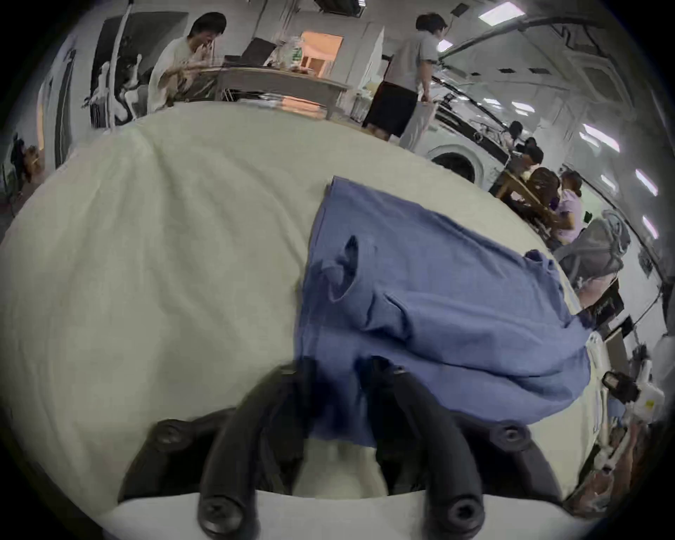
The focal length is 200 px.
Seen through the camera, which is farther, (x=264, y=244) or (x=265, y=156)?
(x=265, y=156)

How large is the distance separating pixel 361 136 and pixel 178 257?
643 mm

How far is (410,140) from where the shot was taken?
1.046 meters

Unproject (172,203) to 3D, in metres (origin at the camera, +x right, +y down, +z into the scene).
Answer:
(-0.150, -0.061, 0.134)

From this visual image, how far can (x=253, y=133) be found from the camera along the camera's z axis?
0.300 m

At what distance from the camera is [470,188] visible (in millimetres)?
640

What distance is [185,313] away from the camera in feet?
0.304

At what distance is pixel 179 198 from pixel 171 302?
10.8cm

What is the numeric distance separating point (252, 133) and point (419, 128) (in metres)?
1.068

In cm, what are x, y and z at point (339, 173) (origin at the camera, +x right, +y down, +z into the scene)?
(0.3, -13.8, 26.3)

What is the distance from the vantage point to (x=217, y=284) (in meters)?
0.111

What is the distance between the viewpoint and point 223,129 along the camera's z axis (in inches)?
11.25

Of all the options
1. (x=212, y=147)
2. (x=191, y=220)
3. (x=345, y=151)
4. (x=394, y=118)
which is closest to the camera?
(x=191, y=220)

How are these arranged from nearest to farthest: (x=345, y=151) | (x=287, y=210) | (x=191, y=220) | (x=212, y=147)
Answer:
(x=191, y=220) → (x=287, y=210) → (x=212, y=147) → (x=345, y=151)

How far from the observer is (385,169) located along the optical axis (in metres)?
0.356

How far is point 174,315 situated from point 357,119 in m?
6.035

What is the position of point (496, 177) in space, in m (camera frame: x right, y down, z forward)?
(1.013, -0.596, 0.927)

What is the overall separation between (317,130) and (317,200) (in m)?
0.385

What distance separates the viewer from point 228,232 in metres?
0.136

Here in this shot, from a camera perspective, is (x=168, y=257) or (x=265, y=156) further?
(x=265, y=156)

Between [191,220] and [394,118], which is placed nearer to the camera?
[191,220]

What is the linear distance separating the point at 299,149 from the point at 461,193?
1.530 ft

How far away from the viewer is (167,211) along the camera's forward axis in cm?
12.8
